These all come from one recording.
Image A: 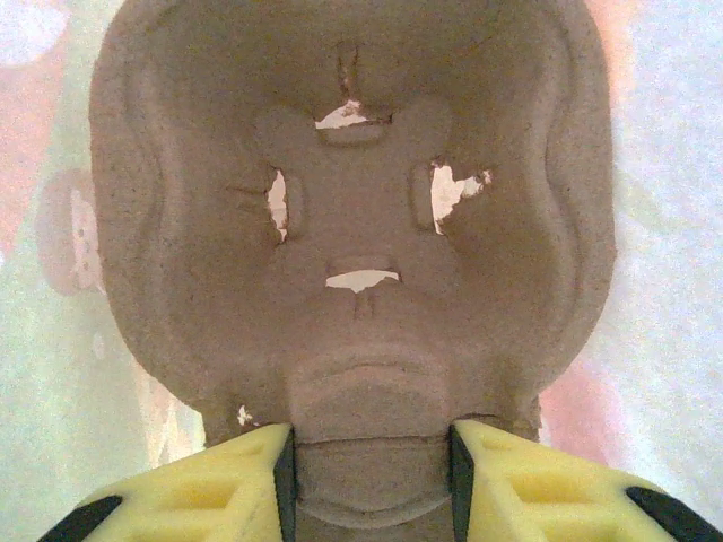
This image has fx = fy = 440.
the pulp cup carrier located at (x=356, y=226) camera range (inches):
4.8
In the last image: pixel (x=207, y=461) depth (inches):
2.9
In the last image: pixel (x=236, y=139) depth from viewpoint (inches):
4.2
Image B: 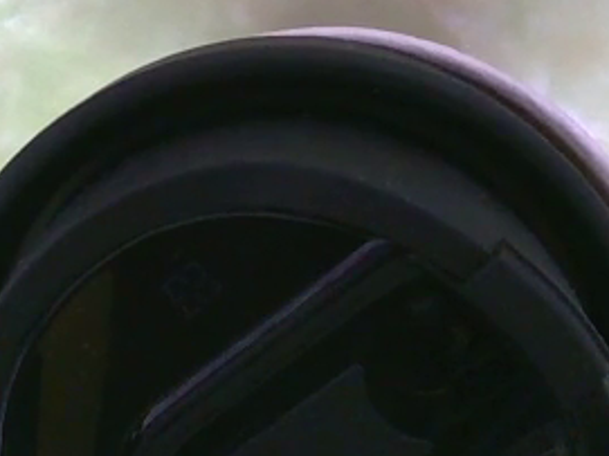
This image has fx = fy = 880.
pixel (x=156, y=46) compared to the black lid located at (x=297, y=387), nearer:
black lid located at (x=297, y=387)
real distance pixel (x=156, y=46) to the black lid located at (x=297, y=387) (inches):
5.5
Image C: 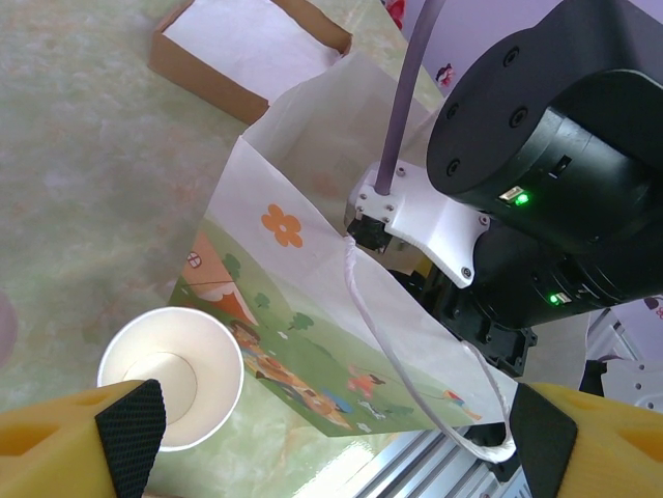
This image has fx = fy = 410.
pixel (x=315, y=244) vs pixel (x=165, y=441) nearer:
pixel (x=315, y=244)
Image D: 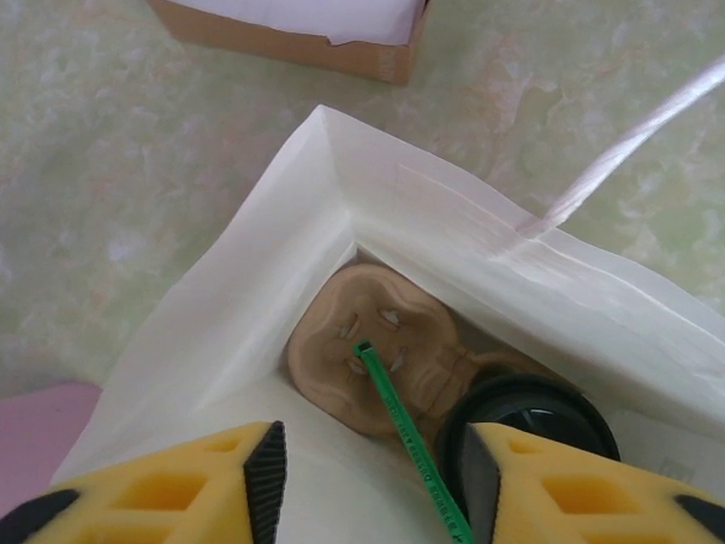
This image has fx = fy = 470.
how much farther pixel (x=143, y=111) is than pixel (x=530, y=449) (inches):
12.4
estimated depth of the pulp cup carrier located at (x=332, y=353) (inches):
13.7
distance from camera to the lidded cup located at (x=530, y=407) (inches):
9.1
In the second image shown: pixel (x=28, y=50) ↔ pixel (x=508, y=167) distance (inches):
6.1
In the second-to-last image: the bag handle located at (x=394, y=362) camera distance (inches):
8.8
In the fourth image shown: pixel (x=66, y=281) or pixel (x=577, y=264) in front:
pixel (x=577, y=264)
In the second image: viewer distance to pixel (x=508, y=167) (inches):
3.8
